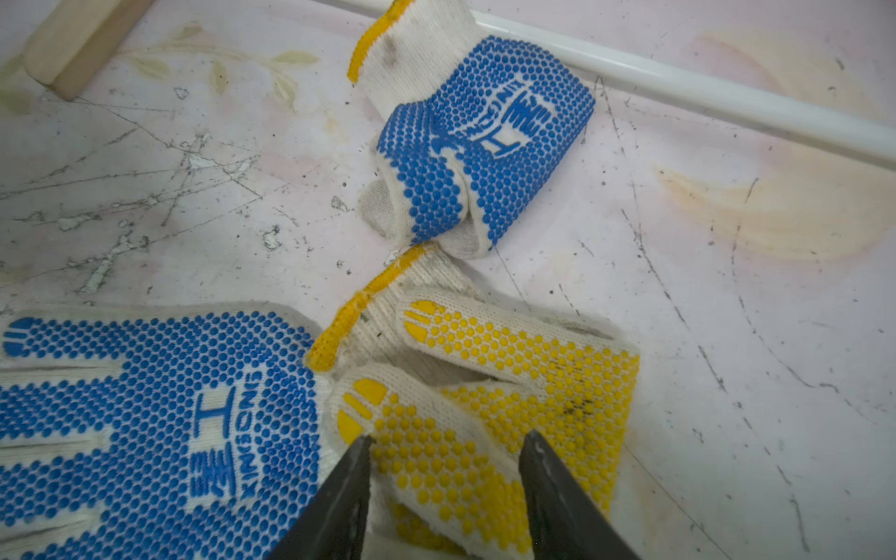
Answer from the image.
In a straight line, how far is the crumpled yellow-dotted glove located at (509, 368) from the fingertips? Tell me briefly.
Around 4.2 centimeters, I'd say.
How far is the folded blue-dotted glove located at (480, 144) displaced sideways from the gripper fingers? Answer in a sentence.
My estimate is 1.6 centimeters right.
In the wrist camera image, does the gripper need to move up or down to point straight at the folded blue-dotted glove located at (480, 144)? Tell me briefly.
In the picture, up.
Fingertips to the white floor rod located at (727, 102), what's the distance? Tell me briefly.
Roughly 21.7 centimeters.
